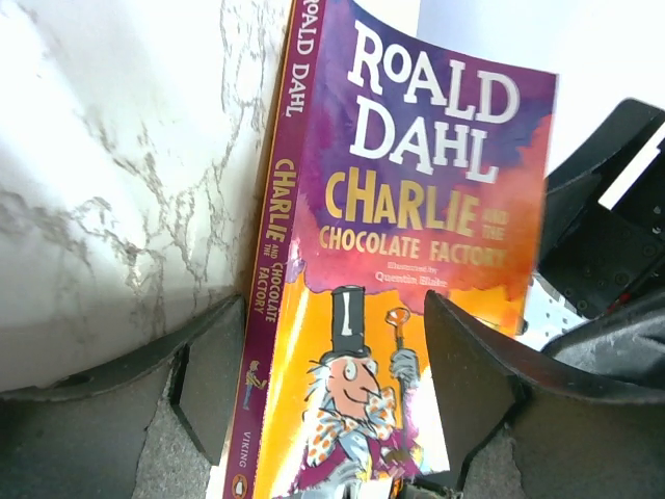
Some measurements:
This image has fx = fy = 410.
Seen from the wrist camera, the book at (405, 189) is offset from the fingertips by 3.0 cm to the right.
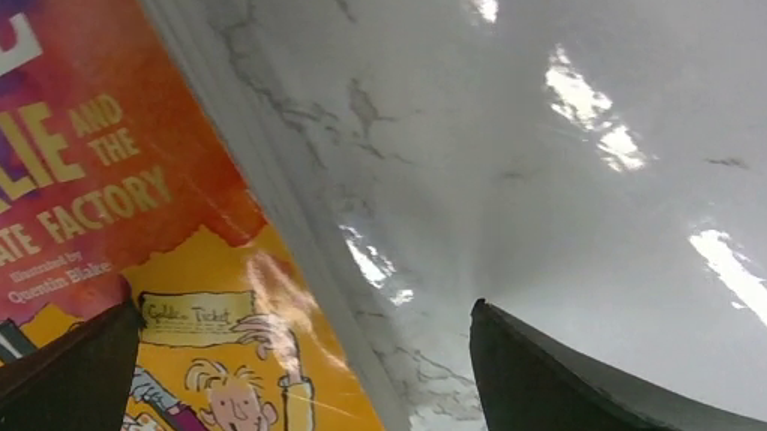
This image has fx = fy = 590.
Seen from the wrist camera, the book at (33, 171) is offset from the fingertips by 5.9 cm to the left.
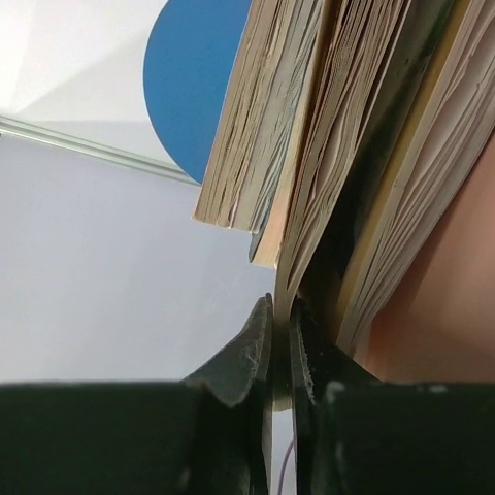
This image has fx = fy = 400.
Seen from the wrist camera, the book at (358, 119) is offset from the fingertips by 2.1 cm to the right.
